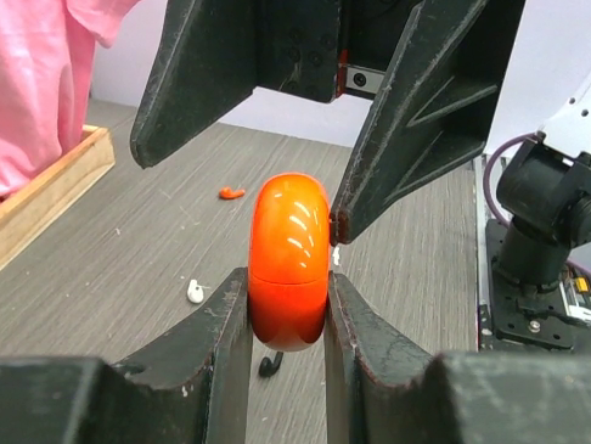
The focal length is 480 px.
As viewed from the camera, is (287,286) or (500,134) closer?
(287,286)

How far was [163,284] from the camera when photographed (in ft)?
1.535

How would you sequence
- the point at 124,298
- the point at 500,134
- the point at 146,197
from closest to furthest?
the point at 124,298 < the point at 146,197 < the point at 500,134

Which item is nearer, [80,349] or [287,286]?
[287,286]

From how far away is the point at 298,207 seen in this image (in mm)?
117

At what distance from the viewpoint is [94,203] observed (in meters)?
0.575

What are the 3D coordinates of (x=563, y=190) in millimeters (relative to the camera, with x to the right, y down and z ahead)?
(229, -27, 407)

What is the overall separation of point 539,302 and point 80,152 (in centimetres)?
53.6

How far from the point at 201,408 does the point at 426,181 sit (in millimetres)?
120

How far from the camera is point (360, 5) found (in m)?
0.187

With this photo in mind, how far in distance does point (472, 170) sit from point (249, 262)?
2.229 feet

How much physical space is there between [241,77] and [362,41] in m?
0.052

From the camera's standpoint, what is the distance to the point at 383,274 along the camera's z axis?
0.505 meters

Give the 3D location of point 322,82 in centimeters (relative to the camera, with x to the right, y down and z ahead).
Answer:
(1.1, -5.8, 19.8)

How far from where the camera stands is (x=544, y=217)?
1.382 ft

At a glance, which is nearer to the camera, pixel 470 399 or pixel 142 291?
pixel 470 399

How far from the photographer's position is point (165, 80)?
15.9cm

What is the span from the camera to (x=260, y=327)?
0.387 ft

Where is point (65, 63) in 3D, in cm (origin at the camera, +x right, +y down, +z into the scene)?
(-25.1, -17.2, 51.5)

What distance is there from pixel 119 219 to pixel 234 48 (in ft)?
1.354

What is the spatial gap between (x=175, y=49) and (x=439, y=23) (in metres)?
0.085

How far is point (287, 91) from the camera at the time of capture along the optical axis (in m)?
0.208

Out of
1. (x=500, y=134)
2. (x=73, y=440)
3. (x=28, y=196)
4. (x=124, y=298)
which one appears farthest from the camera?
(x=500, y=134)
